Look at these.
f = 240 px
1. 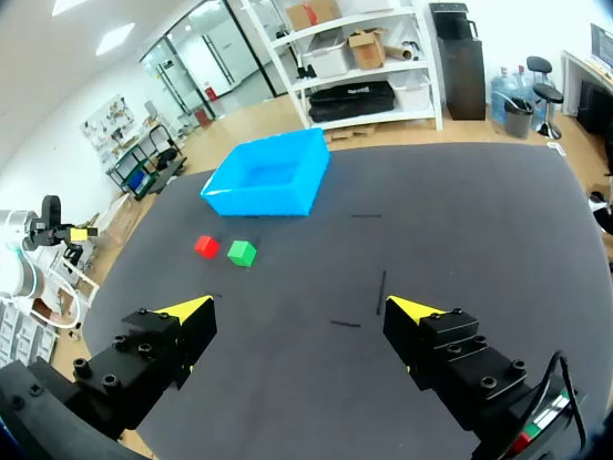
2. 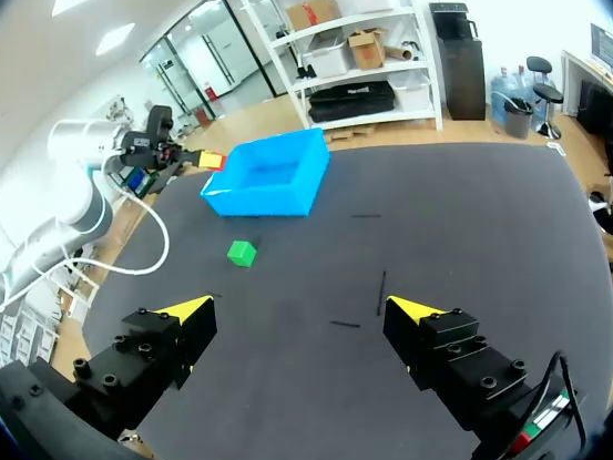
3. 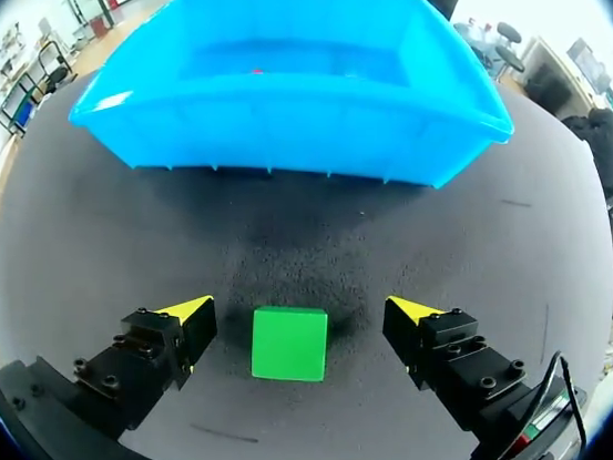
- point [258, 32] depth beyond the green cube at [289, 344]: 2.9 in
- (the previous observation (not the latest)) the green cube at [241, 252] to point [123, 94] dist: 199.7 in
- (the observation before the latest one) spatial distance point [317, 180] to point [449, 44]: 65.5 in
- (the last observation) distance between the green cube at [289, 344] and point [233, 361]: 1.8 in
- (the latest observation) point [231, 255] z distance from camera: 4.9 in
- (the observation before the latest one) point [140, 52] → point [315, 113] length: 172.5 in
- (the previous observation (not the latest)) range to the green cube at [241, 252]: 14.1 in
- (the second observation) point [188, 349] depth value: 3.1 in
